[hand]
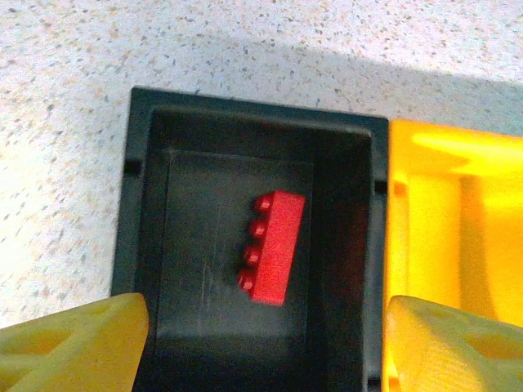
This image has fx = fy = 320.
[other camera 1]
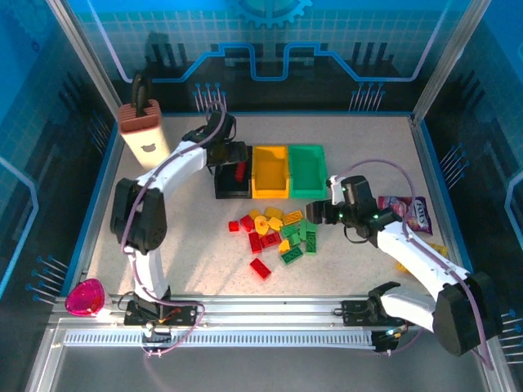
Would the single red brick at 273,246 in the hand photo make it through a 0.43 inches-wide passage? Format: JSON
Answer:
{"answer": false}
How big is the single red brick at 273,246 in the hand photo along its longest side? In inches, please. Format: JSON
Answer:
{"answer_in": 2.5}
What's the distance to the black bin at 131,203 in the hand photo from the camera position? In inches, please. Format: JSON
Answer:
{"answer_in": 5.1}
